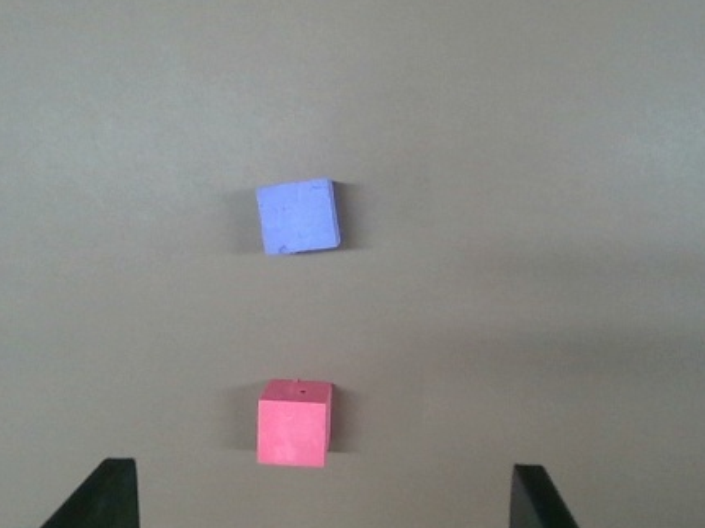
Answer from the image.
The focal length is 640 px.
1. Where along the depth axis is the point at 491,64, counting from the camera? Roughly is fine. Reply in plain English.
I'd estimate 573 mm.
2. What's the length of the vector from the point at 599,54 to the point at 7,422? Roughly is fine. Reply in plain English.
They're about 667 mm apart.
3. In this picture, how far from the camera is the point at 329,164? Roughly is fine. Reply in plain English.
The camera is 589 mm from the point at 329,164.
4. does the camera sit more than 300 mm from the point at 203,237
yes
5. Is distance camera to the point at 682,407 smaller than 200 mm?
no
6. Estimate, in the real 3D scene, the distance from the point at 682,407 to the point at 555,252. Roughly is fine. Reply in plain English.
Approximately 197 mm.
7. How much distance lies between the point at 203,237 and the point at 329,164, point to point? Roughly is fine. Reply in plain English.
I get 138 mm.
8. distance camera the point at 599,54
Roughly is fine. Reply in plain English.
Depth: 568 mm.
